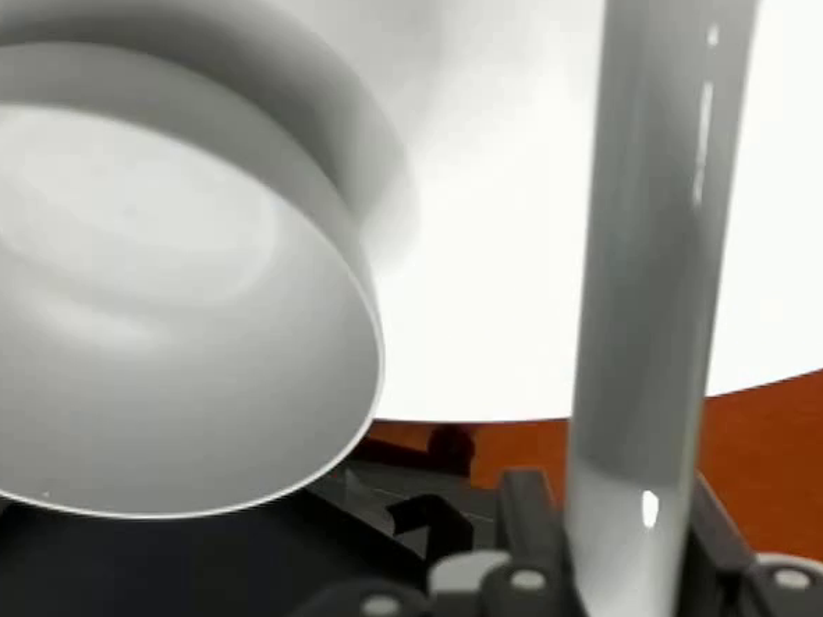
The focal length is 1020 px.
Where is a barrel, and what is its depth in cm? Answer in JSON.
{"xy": [662, 201], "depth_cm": 13.0}
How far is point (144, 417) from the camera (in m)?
0.37
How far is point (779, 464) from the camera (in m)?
1.85
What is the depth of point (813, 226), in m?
0.35
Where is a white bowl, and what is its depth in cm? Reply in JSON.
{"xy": [70, 311], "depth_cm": 36.8}
